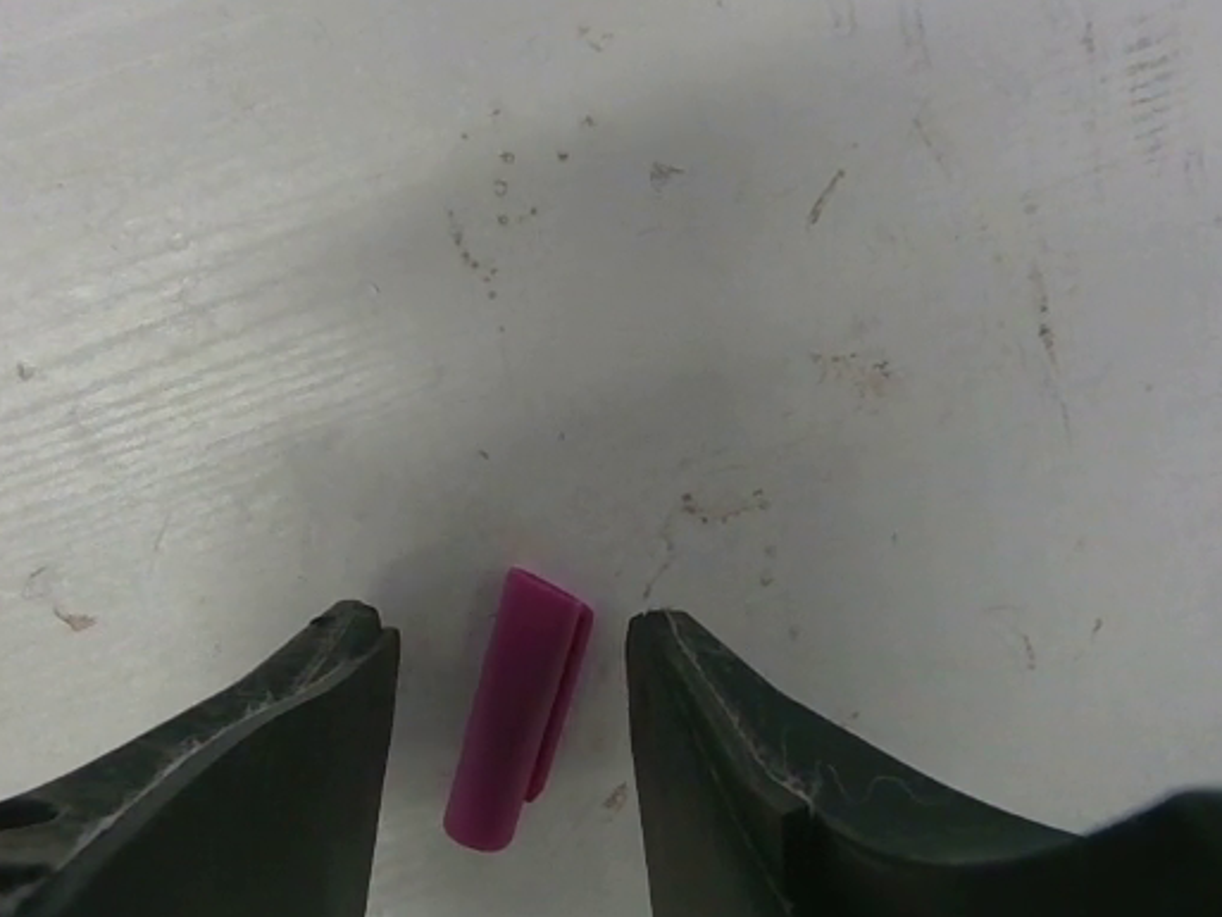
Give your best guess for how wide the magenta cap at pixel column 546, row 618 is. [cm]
I'd put it at 1.4 cm.

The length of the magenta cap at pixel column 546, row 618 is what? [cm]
Best guess, 4.3 cm.

